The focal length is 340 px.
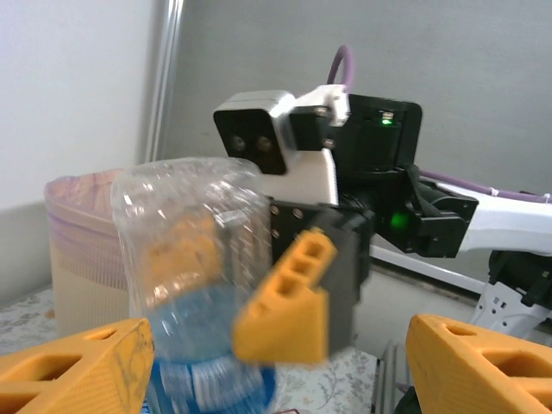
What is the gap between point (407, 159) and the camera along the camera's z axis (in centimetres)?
26.3

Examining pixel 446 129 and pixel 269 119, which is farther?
pixel 446 129

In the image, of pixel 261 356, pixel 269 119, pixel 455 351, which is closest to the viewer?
pixel 455 351

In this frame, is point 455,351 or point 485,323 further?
point 485,323

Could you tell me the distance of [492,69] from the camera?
2.240ft

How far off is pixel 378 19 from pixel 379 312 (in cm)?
70.2

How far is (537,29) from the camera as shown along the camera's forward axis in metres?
0.647

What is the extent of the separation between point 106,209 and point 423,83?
698mm

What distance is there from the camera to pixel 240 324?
123mm

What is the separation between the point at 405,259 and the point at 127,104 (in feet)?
2.581

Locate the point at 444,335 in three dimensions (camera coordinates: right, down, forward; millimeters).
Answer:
(39, 29, 76)

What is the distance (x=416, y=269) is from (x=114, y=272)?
0.664 metres

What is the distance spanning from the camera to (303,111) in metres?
0.173

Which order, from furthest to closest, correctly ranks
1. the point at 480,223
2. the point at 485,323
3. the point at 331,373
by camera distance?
1. the point at 331,373
2. the point at 485,323
3. the point at 480,223

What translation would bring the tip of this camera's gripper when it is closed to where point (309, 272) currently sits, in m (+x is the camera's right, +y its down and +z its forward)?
(0.014, -0.008, 0.049)

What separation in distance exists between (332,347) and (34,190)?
757 mm

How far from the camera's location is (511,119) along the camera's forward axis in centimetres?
68.8

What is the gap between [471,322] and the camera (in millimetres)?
449

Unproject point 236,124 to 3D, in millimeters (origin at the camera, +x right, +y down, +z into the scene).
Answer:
(-19, -45, 186)

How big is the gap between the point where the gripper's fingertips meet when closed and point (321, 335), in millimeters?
44

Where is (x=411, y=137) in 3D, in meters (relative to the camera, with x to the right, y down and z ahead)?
(0.105, -0.052, 0.255)

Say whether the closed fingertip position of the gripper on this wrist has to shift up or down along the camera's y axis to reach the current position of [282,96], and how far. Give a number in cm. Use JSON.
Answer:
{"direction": "up", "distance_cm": 9.3}

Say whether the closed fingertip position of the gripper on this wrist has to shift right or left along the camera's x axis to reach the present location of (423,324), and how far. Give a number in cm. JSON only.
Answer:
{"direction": "right", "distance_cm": 3.5}

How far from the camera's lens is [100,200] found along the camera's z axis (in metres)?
0.610

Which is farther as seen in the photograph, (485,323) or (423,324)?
(485,323)

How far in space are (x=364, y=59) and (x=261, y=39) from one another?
0.253 metres

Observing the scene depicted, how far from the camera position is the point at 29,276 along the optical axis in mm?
737
